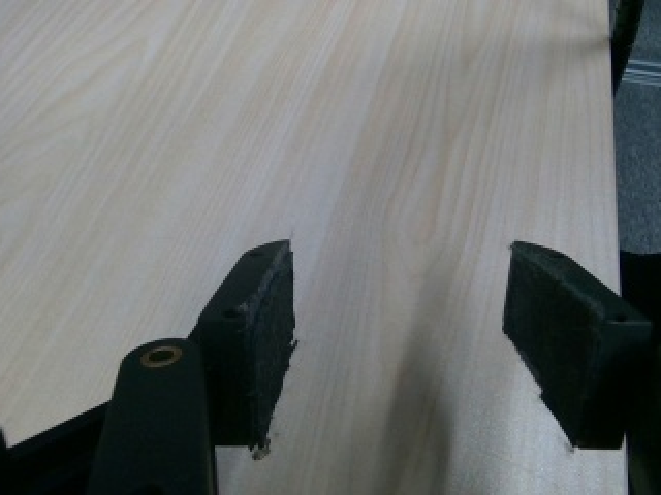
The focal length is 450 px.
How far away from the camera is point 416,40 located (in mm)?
226

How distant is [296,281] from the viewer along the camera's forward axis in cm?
16.1

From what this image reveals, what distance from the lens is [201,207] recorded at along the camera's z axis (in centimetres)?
18.2

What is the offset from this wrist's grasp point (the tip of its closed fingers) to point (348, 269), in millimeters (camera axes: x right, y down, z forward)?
(-11, 1, 50)

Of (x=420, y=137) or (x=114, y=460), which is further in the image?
(x=420, y=137)

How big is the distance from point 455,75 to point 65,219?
18.2 cm

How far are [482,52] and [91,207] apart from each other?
192 mm

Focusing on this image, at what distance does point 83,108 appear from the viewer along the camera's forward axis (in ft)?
0.717

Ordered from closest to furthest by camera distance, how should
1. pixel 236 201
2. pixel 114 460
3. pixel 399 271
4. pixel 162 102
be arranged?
pixel 114 460
pixel 399 271
pixel 236 201
pixel 162 102

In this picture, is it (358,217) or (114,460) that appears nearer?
(114,460)

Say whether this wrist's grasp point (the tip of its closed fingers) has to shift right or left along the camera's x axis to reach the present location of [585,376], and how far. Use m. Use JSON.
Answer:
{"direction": "right", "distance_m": 0.024}

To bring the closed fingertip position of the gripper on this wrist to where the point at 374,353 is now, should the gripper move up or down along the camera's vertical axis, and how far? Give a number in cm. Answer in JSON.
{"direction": "down", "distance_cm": 2.8}

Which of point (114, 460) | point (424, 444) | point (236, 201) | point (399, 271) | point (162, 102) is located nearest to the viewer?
point (114, 460)

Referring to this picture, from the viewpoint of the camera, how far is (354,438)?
132mm

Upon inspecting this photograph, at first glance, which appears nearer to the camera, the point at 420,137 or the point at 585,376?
the point at 585,376

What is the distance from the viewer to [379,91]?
208 mm

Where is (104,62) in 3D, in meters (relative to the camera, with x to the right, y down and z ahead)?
(-0.115, -0.095, 0.235)

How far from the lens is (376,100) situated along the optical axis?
205 millimetres

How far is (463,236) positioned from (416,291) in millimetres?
29

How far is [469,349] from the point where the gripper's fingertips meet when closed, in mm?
48

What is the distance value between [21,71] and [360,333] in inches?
8.80

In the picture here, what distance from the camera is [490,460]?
125mm

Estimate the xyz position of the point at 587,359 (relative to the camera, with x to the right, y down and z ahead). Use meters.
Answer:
(0.042, 0.019, 0.070)

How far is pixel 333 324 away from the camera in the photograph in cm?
15.1

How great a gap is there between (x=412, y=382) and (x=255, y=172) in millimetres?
106

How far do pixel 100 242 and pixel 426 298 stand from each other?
0.126m

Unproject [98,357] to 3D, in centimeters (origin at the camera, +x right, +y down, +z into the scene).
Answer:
(-7.7, 3.7, 15.3)
